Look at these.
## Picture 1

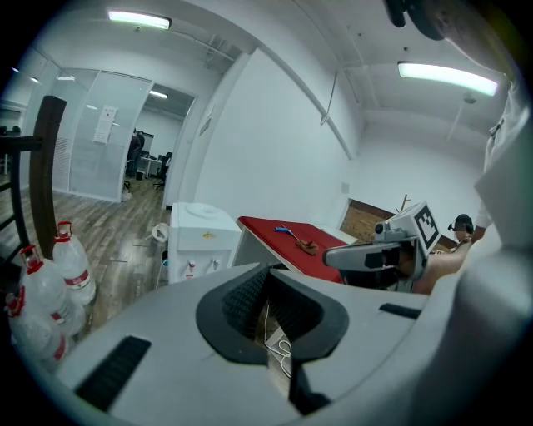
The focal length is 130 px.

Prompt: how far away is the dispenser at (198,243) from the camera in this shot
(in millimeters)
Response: 447

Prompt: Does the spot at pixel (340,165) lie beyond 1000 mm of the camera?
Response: Yep.

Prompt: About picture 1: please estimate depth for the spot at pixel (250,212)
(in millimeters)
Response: 1108

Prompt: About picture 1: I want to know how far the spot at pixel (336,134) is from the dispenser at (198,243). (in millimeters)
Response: 2091

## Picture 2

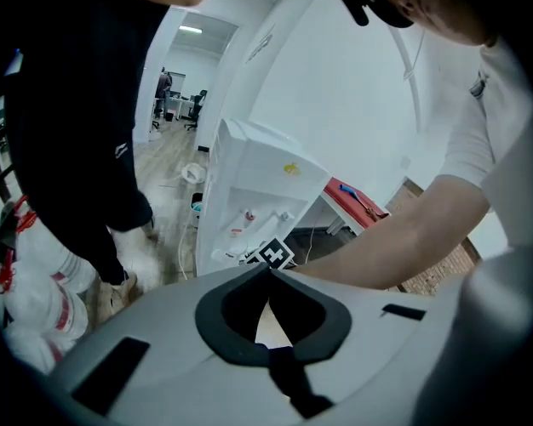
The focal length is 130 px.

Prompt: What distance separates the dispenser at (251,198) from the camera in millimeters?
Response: 310

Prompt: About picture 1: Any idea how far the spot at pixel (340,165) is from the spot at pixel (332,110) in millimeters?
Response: 903

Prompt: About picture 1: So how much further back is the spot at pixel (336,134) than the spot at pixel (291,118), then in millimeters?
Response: 522

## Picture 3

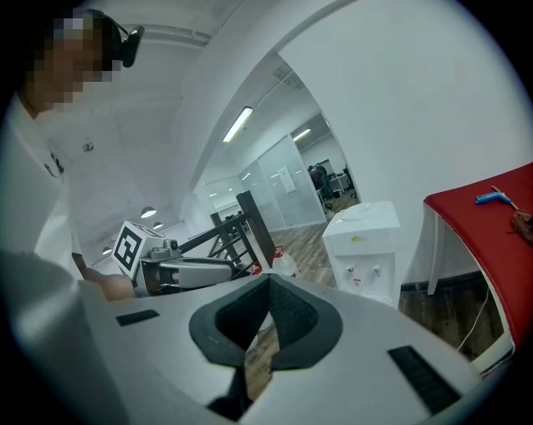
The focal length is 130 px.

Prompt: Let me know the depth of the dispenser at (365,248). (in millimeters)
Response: 378

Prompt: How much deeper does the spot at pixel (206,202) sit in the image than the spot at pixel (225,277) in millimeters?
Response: 3458

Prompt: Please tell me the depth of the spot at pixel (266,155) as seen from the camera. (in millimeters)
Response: 3365

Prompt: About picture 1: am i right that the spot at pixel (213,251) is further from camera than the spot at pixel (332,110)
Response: Nope.

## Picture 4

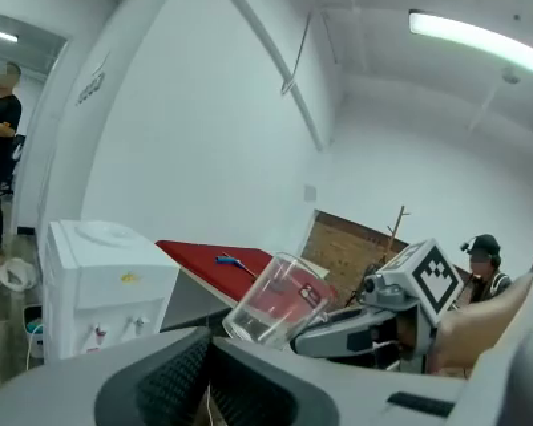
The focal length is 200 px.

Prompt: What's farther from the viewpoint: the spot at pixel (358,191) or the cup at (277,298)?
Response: spot at pixel (358,191)

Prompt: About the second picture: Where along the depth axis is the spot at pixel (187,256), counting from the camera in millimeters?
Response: 776

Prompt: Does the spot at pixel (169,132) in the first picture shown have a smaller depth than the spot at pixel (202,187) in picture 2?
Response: Nope.

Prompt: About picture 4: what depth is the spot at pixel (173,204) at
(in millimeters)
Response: 916

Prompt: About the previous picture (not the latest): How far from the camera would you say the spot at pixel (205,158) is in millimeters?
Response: 1956

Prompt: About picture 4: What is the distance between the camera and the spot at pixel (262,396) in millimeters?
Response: 59

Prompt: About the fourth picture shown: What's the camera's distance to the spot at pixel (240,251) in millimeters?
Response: 1439

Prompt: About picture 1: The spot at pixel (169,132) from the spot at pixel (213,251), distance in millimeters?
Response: 4978

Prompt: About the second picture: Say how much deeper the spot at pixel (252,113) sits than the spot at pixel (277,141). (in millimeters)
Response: 234

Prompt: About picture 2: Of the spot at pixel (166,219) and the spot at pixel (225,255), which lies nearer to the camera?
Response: spot at pixel (225,255)

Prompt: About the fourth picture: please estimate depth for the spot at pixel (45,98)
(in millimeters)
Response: 1207

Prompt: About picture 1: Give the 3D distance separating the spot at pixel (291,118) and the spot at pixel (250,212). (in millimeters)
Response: 953

